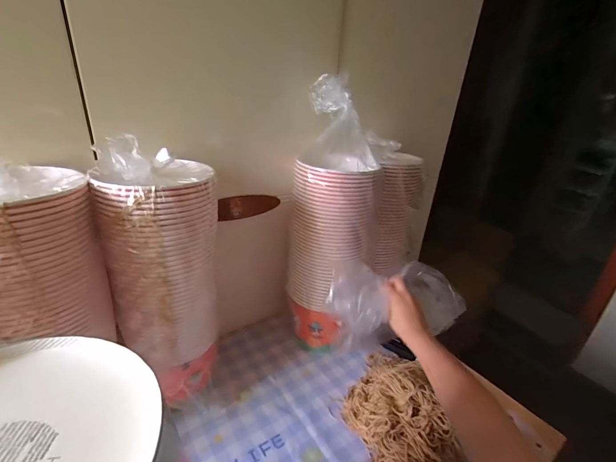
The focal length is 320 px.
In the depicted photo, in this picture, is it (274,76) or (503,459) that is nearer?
(503,459)

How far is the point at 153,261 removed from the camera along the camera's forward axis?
441 millimetres

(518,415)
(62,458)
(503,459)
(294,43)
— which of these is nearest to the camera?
(62,458)

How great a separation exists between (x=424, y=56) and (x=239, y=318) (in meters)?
0.961

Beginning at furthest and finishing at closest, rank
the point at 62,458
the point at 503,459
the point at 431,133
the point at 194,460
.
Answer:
the point at 431,133 > the point at 194,460 > the point at 503,459 > the point at 62,458

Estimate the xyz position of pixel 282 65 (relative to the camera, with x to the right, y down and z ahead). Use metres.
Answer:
(-0.065, -0.417, 0.808)

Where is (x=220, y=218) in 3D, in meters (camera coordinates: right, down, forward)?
(-0.183, -0.026, 0.668)

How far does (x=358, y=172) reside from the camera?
0.568 meters

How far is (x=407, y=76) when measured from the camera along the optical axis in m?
1.062

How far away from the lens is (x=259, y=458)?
0.536 m

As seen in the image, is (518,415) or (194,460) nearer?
(194,460)

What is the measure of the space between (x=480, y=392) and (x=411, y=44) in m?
1.011

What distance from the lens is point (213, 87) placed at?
2.759 feet

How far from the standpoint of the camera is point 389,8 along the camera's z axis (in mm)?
1030

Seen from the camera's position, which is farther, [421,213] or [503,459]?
[421,213]

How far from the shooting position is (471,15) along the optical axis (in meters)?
0.861

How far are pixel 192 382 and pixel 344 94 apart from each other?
0.595m

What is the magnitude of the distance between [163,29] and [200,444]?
0.909 m

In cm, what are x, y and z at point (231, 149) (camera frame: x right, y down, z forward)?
(-21.2, -22.6, 88.7)

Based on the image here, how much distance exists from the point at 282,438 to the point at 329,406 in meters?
0.109

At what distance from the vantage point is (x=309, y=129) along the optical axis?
0.811 meters

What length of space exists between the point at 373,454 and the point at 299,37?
91.0 centimetres

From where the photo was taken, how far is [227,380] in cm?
66.4
